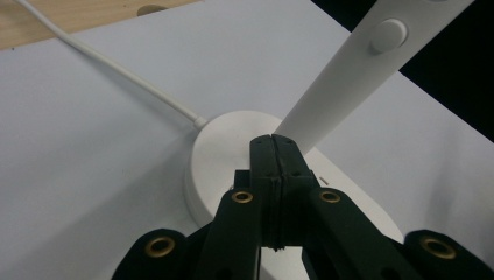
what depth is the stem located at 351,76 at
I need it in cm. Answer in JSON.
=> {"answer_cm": 9.6}
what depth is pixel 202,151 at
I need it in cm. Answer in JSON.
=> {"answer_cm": 16.1}
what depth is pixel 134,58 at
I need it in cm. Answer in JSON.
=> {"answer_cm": 22.2}
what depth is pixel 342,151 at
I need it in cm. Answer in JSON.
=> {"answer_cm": 25.1}
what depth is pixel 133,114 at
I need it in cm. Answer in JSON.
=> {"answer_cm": 19.2}
